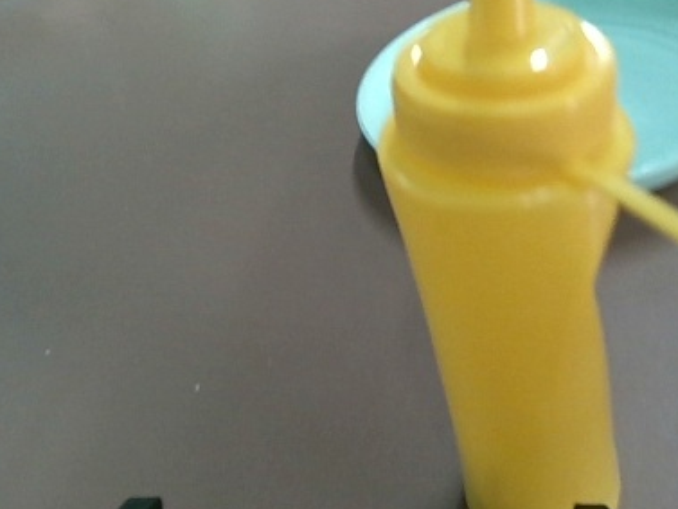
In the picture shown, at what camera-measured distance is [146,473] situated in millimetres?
257

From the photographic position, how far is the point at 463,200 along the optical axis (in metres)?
0.11

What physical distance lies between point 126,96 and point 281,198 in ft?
0.65

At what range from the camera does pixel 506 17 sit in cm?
10.5

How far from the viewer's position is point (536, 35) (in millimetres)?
105

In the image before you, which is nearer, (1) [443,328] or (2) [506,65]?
(2) [506,65]

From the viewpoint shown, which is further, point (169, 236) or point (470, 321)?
point (169, 236)

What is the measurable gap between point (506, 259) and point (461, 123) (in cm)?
2.6

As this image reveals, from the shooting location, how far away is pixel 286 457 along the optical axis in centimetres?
24.5

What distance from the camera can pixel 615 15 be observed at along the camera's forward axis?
14.90 inches

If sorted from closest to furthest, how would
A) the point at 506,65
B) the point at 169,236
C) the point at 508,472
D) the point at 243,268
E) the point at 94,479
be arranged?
the point at 506,65
the point at 508,472
the point at 94,479
the point at 243,268
the point at 169,236

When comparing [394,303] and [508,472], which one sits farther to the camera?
[394,303]

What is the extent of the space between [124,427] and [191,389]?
0.092 feet

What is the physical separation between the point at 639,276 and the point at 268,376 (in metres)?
0.15

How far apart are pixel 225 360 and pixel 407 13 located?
0.997 feet

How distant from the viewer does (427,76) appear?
0.357ft

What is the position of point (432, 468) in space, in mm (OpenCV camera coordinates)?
(31, 70, 226)

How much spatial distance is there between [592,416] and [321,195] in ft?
0.71

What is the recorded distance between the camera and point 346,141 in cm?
38.4

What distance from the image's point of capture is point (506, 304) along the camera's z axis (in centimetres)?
12.5

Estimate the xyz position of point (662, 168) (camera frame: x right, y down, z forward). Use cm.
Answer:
(12.6, -3.4, 26.0)

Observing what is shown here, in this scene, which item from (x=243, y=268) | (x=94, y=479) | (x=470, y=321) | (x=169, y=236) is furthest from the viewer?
(x=169, y=236)

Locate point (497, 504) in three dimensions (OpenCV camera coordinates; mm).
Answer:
(43, 68, 184)
